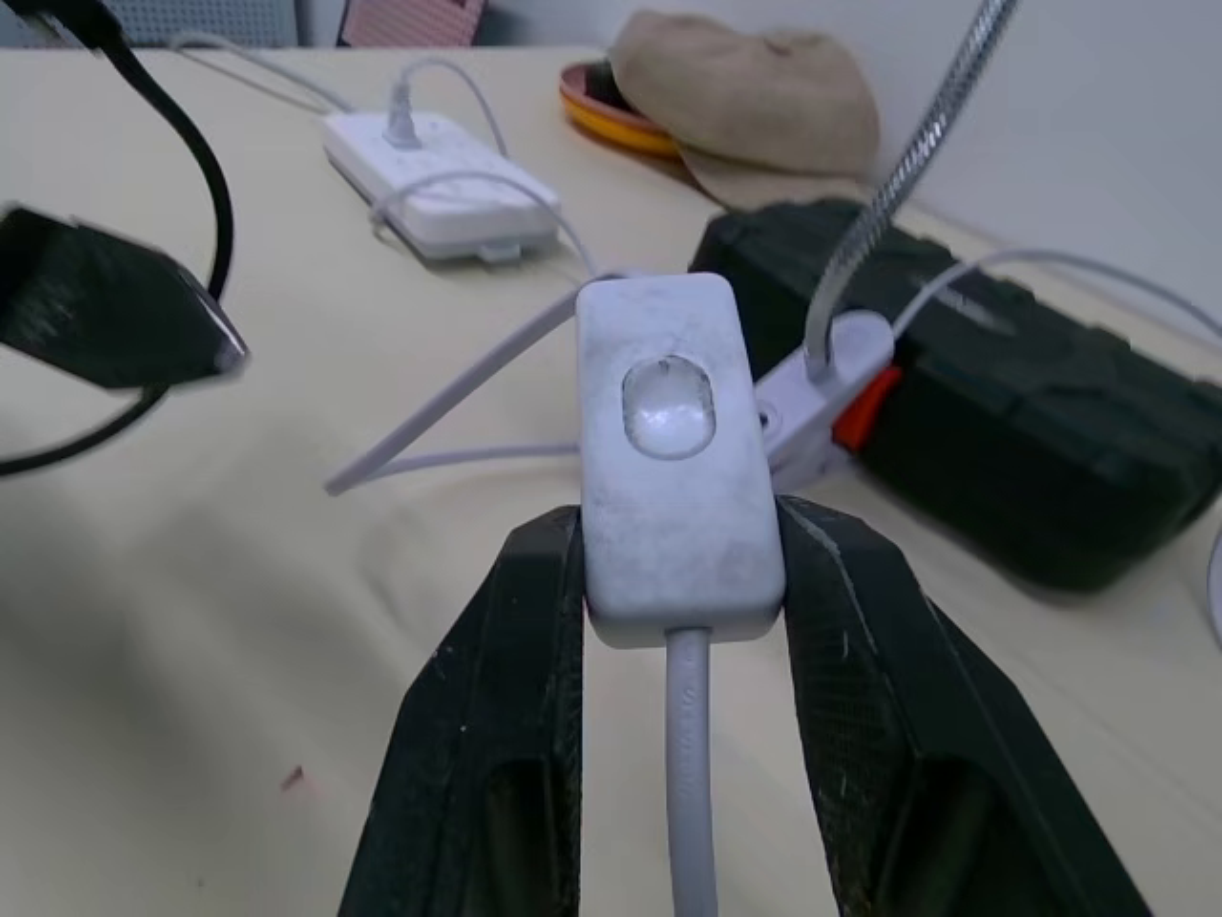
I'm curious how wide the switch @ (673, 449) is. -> 1.2 centimetres
